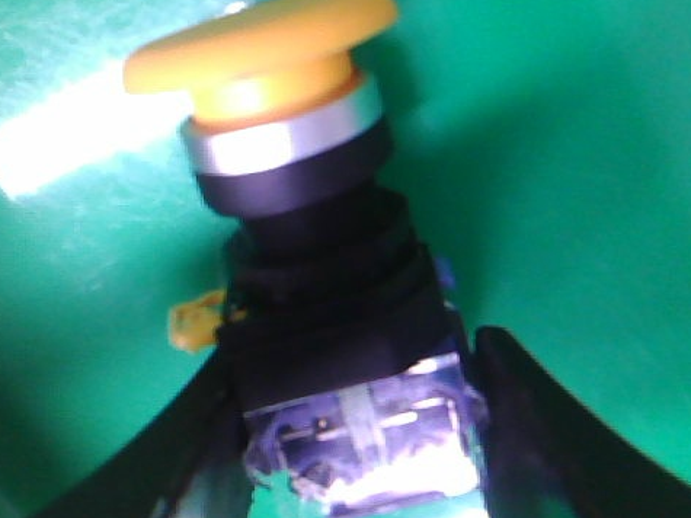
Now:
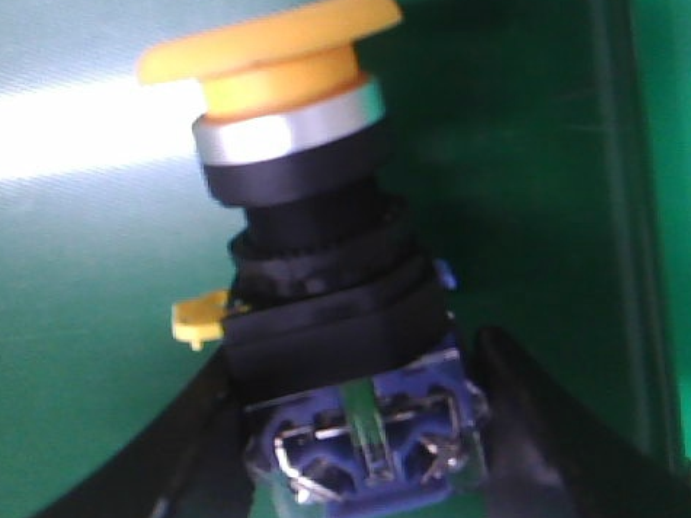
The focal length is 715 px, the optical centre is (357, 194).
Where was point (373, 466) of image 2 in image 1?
moved
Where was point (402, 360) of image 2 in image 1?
moved
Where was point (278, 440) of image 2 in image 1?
moved
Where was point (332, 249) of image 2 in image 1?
moved
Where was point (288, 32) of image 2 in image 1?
moved
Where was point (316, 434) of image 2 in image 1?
moved
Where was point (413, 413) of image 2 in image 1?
moved
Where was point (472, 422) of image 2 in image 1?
moved
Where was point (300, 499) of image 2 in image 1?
moved
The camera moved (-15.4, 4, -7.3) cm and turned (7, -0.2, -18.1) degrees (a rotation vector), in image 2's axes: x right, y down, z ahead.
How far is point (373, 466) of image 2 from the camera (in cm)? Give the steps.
In image 1: it moved, so can't triangulate
Depth ≈ 10.3 cm
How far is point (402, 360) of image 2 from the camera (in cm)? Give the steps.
In image 1: it moved, so can't triangulate
Depth ≈ 9.9 cm
